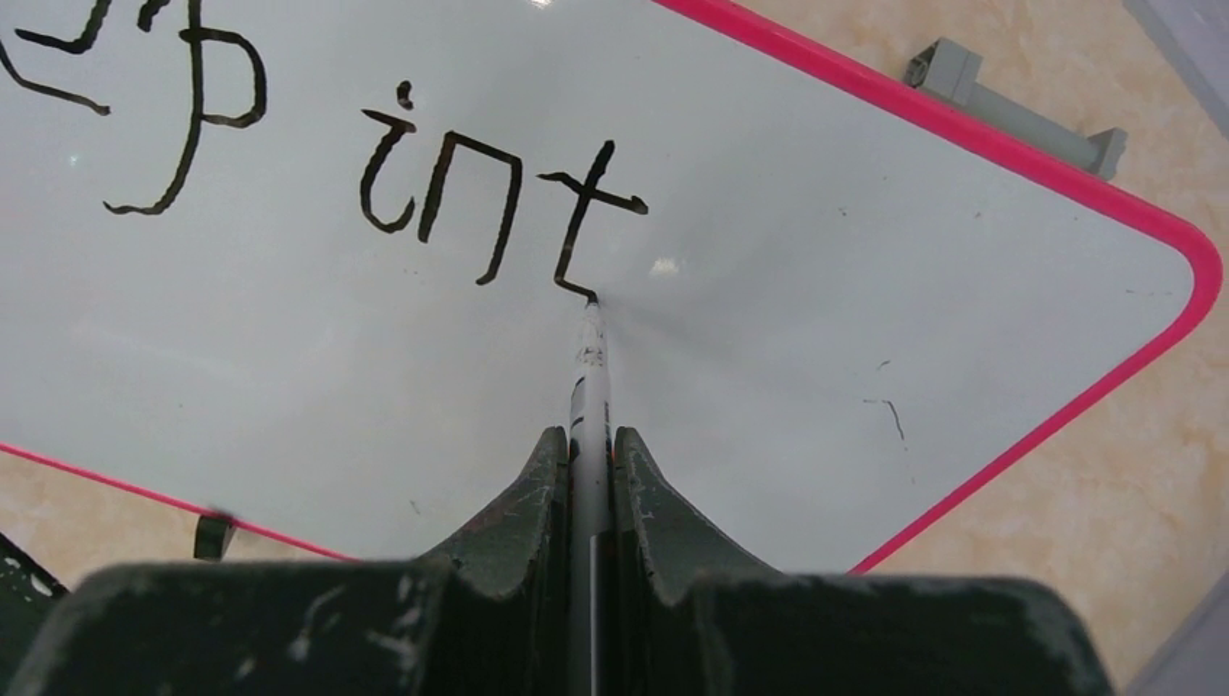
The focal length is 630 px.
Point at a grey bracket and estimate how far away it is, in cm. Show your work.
Position in the image: (941, 73)
Opposite edges: (917, 57), (1121, 156)
Apparent span = √((1121 - 917)² + (156 - 57)²) = 227 px
True span ≈ 13.9 cm
Distance from the camera = focal length × true span / apparent span = 630 × 13.9 / 227 = 38.6 cm
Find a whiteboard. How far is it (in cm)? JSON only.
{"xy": [884, 290], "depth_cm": 16.9}
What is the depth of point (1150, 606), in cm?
42.0
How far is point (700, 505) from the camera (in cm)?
24.1
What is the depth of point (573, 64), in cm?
14.4
